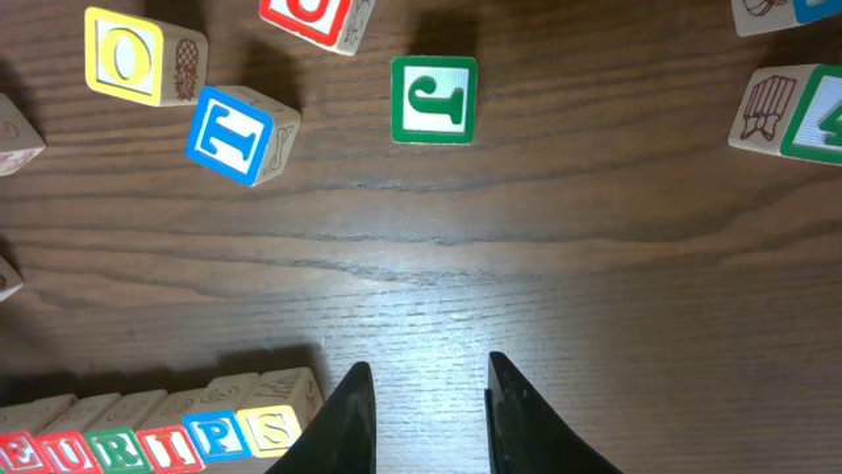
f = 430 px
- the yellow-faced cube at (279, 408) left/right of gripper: Left.
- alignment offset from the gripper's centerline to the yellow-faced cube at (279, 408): Left 67mm, then down 91mm.
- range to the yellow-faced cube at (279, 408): 206mm.
